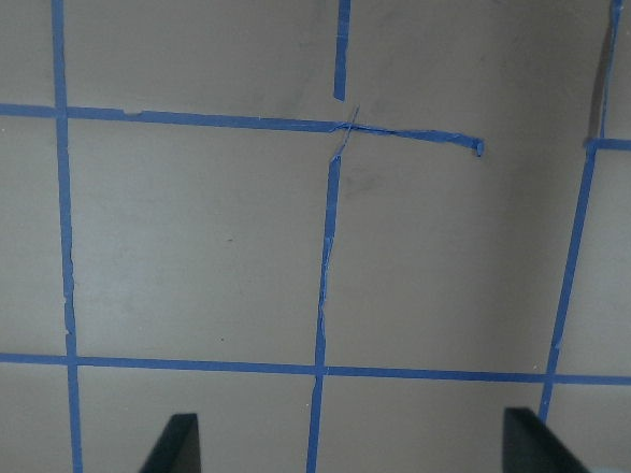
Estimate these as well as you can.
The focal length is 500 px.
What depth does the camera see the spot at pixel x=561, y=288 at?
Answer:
around 0.49 meters
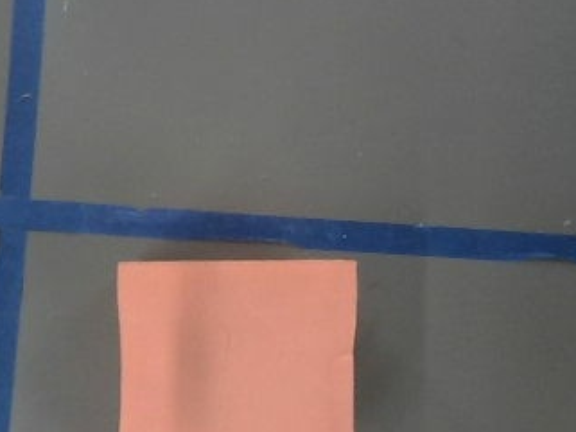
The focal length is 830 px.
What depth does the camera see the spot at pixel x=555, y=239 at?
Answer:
around 0.28 meters
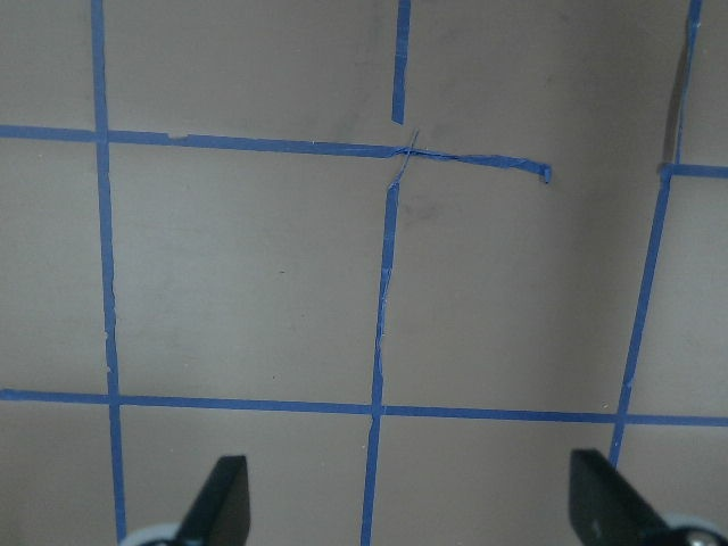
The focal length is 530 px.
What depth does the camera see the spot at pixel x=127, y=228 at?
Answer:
around 0.45 meters
